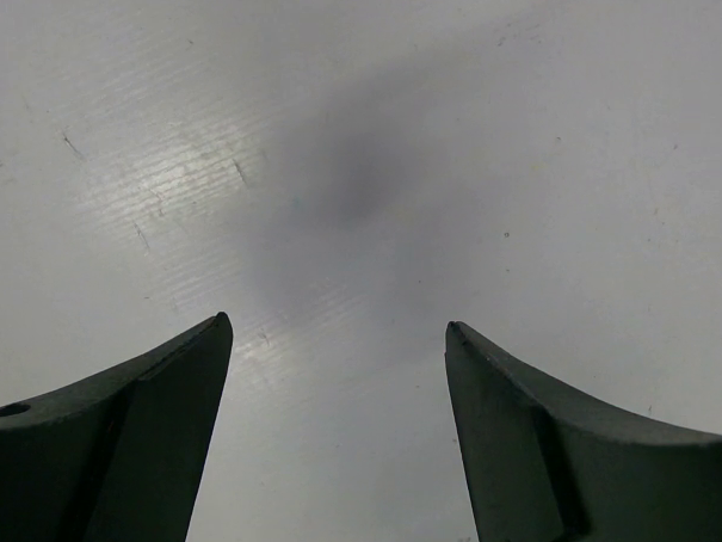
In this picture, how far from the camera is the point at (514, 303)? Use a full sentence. The point at (514, 303) appears at a camera distance of 299mm.
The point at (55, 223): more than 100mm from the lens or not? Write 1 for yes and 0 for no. 1
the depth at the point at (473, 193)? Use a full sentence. The distance from the camera to the point at (473, 193) is 278mm.
